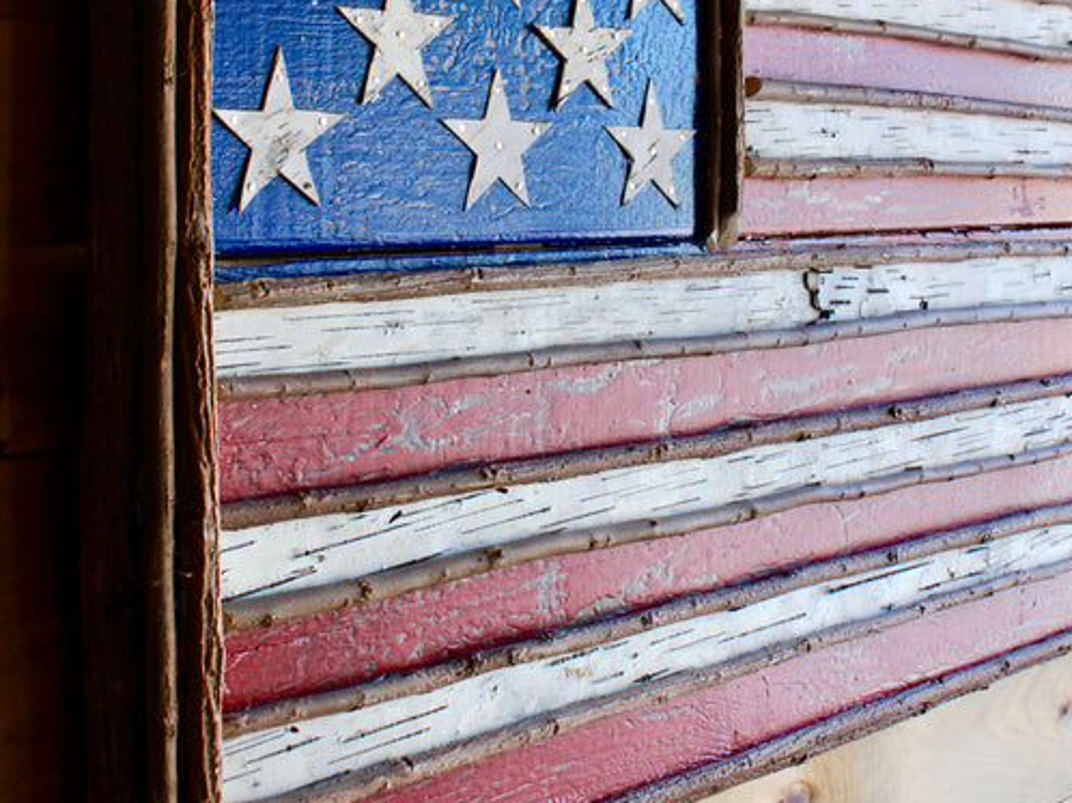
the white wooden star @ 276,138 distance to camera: 73.4 centimeters
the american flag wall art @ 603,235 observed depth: 83.3 centimeters
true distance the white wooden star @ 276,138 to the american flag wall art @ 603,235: 17.0 centimeters
